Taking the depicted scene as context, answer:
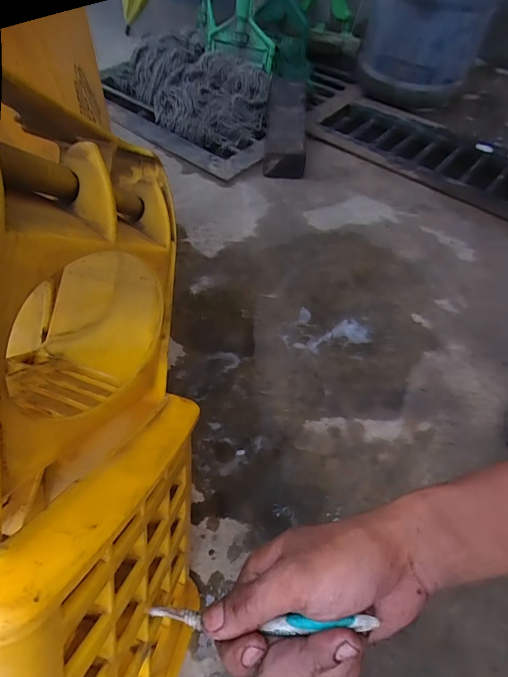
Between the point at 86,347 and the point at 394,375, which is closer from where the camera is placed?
the point at 86,347

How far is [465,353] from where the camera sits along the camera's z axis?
1.754 feet

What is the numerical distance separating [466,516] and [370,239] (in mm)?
519

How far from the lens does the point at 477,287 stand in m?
0.60

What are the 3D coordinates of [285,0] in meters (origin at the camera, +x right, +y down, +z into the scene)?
(0.081, -0.868, 1.004)

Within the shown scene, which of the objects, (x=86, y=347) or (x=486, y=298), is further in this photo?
(x=486, y=298)

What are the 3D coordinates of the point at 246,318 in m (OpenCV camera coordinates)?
(-0.011, -0.029, 0.576)

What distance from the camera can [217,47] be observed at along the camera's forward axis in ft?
3.14

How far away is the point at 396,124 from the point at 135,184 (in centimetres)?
85.2

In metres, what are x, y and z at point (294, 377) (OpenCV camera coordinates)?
(0.053, 0.052, 0.516)

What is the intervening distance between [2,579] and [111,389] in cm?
16.8

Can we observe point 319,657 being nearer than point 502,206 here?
Yes

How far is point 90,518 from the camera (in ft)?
0.61

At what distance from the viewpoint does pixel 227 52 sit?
0.93 m

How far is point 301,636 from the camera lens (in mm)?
228

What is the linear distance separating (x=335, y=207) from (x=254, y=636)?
2.170 ft

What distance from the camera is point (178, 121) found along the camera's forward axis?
87.8cm

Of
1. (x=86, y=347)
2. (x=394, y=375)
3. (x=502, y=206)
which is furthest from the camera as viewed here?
(x=502, y=206)

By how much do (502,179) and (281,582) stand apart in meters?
0.88

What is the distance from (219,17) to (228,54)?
12.4cm

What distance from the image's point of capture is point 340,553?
0.23 meters

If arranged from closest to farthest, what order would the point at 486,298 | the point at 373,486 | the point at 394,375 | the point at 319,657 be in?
the point at 319,657, the point at 373,486, the point at 394,375, the point at 486,298

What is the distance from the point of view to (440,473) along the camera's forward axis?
0.44 meters
